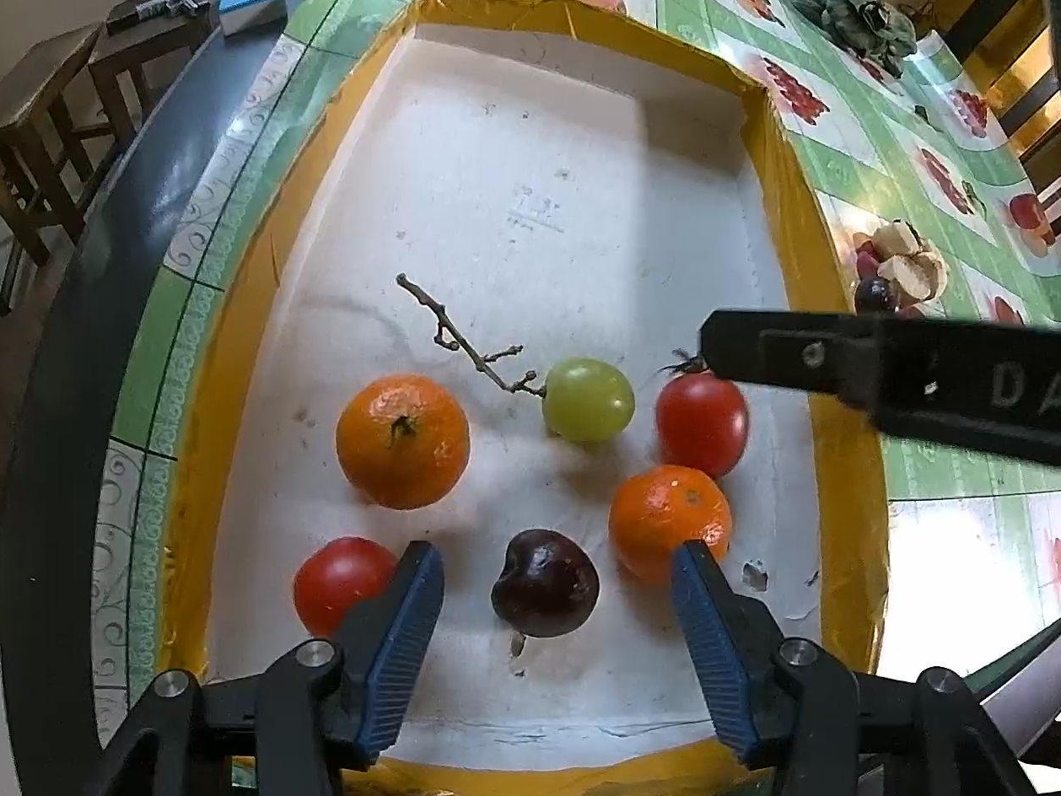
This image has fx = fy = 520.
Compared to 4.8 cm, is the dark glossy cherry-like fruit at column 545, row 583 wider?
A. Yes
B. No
B. No
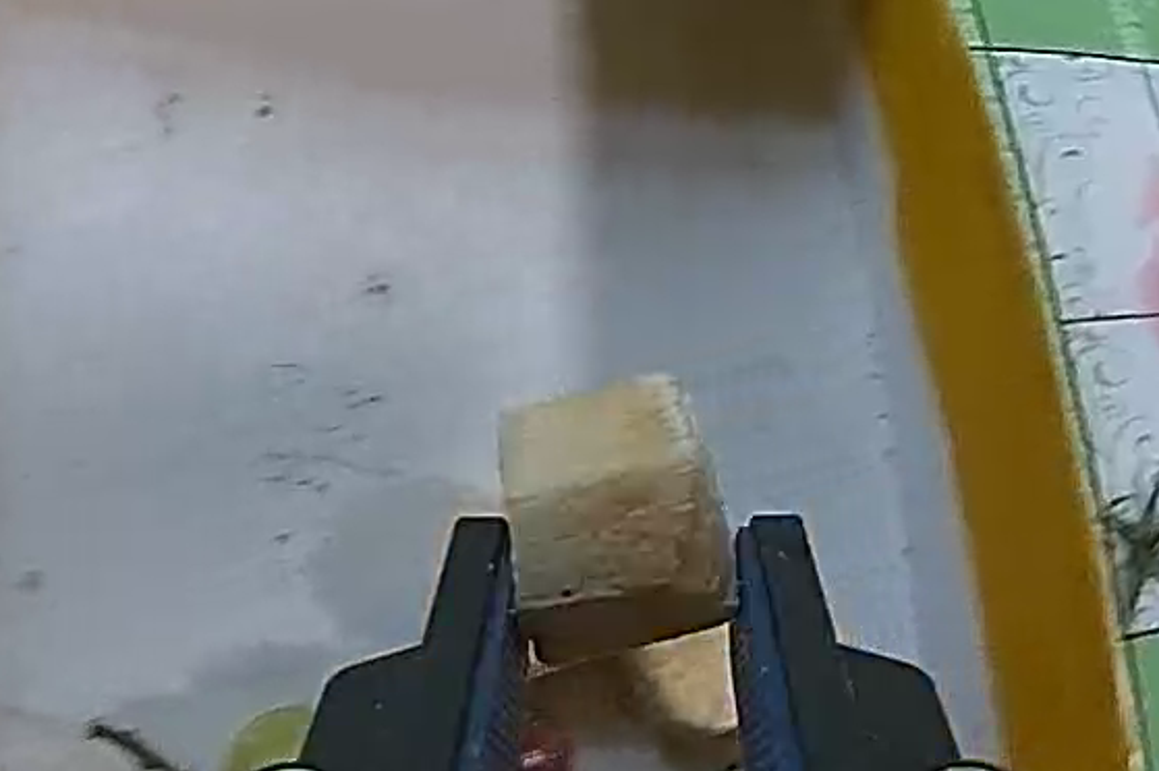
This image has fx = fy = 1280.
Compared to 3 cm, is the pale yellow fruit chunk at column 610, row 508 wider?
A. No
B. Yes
A. No
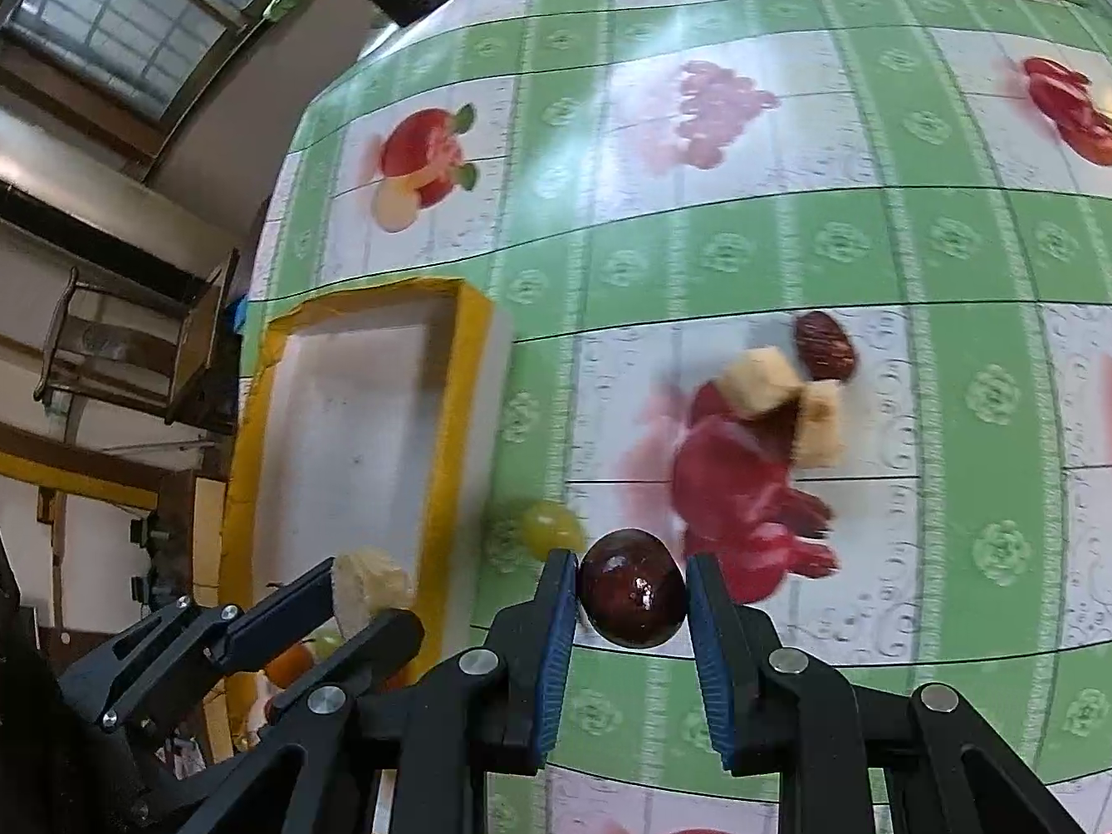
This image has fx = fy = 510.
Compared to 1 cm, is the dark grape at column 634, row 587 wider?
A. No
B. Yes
B. Yes
